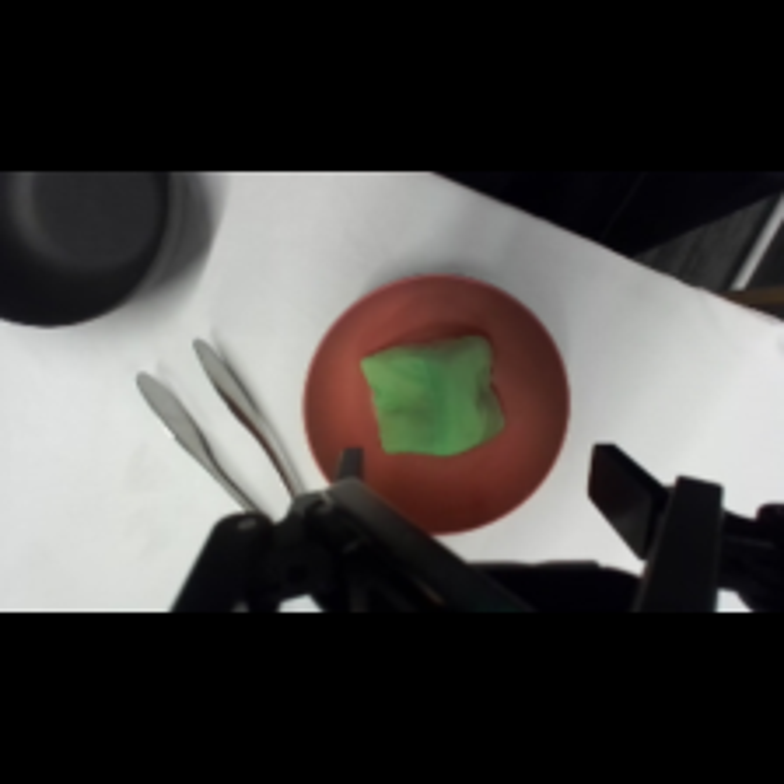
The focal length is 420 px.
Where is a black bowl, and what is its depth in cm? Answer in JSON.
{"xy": [89, 246], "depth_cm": 31.2}
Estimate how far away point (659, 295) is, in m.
0.320
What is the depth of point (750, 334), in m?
0.325
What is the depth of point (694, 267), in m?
1.278
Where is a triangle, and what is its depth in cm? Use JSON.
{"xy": [432, 400], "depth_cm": 29.6}
